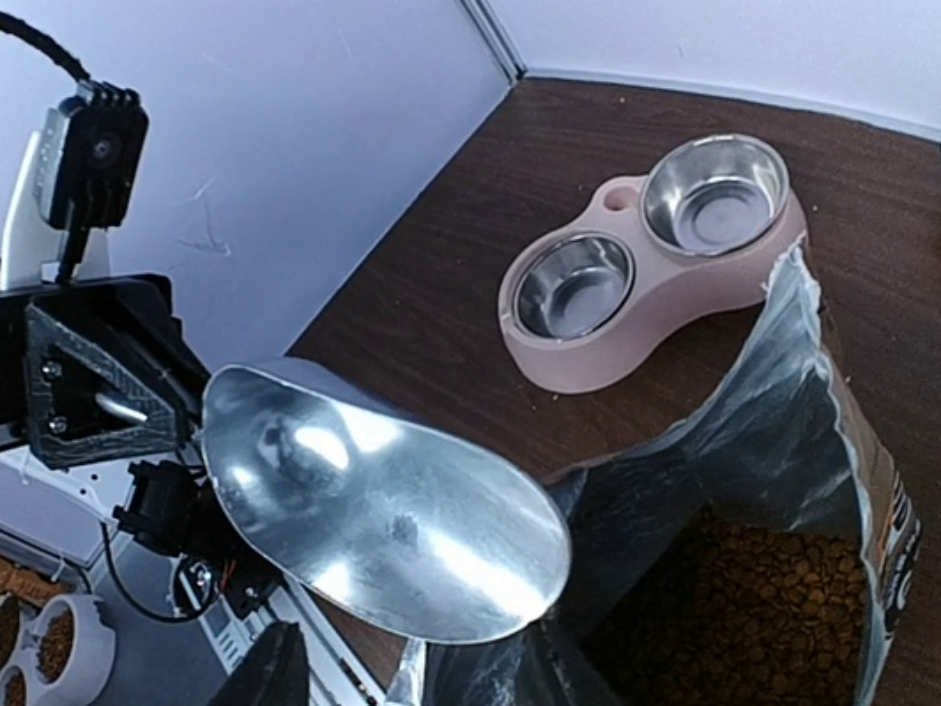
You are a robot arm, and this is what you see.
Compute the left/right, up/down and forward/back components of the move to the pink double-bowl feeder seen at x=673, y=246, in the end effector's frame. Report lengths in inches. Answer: 8.7 to the right; 1.4 down; 15.2 forward
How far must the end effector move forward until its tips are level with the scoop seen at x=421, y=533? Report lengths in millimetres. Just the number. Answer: 40
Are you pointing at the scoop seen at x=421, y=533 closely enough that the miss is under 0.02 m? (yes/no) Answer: Yes.
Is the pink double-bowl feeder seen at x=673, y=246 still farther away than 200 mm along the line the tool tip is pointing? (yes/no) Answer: Yes.
